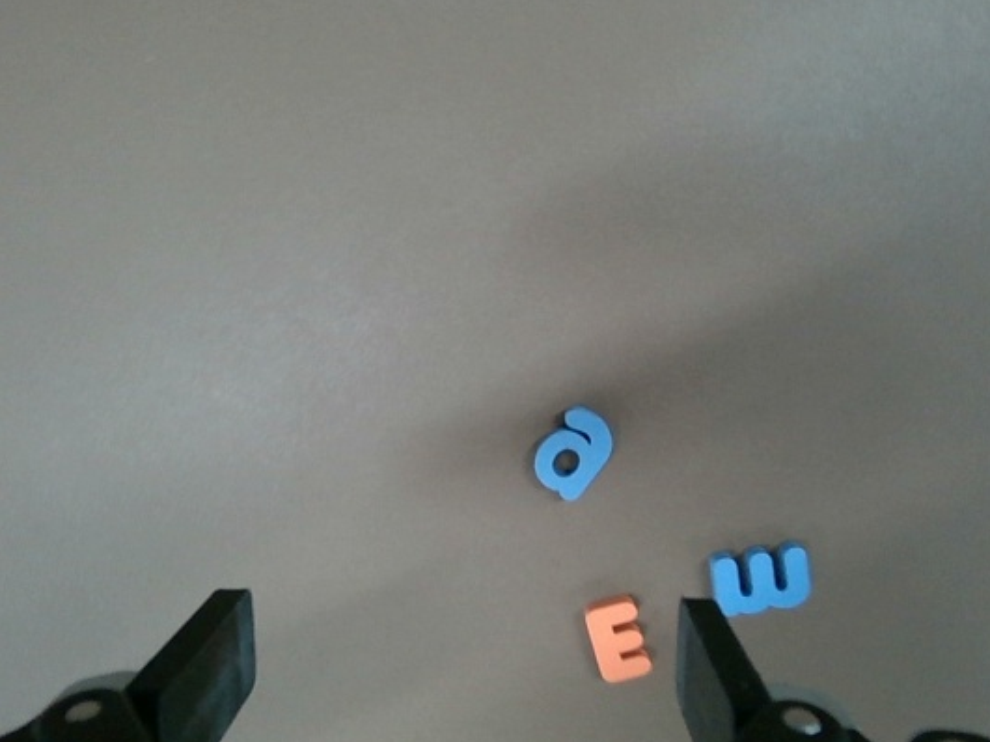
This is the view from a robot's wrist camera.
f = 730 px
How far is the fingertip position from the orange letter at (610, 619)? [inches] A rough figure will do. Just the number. 5
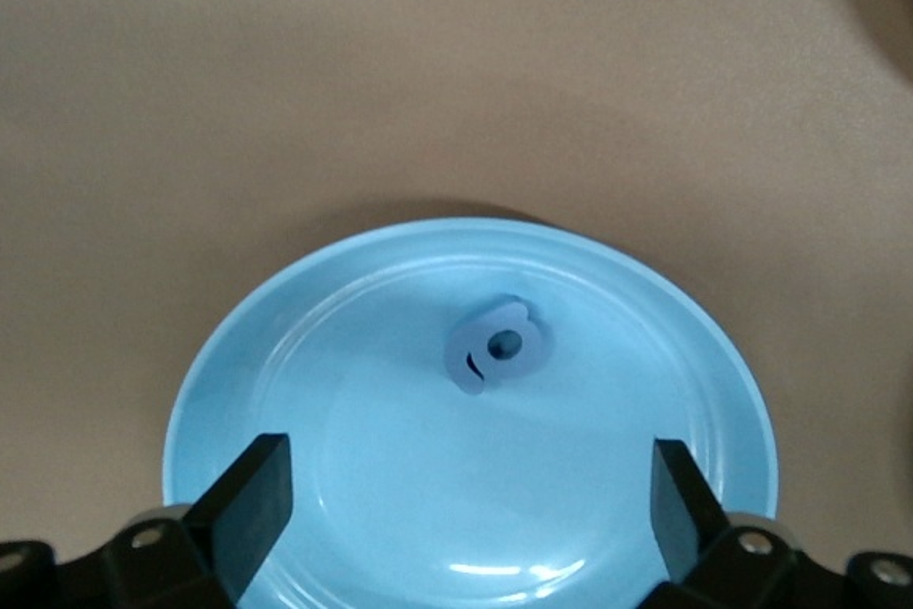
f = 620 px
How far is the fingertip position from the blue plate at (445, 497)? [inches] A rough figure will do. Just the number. 3
